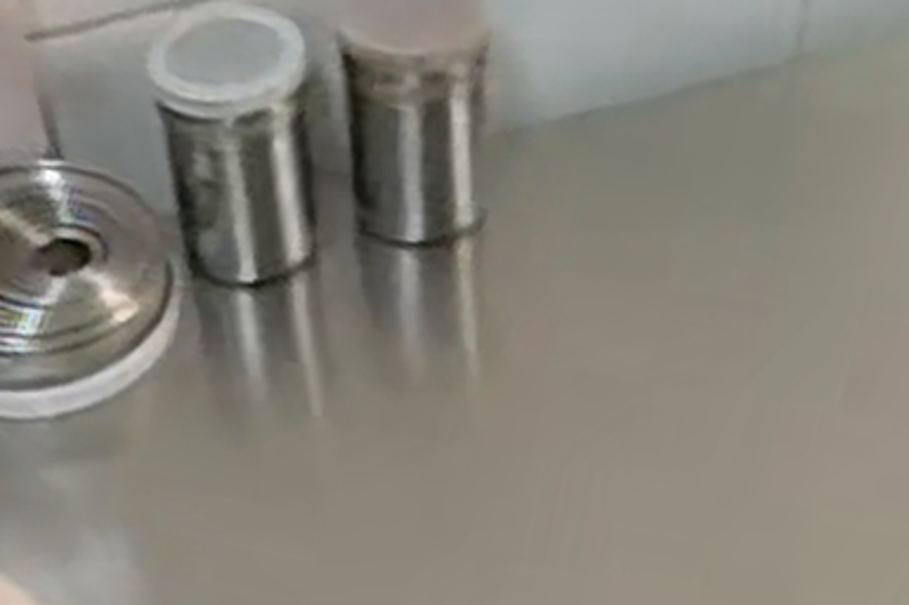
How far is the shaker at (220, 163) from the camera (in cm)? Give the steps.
Endpoints: (213, 4), (272, 282)
True size: about 12.8 cm
Apparent size = sqrt((272 - 213)^2 + (282 - 4)^2) = 284 px
Focal length: about 1830 px
Distance = focal length * true size / apparent size = 1830 * 12.8 / 284 = 82.5 cm
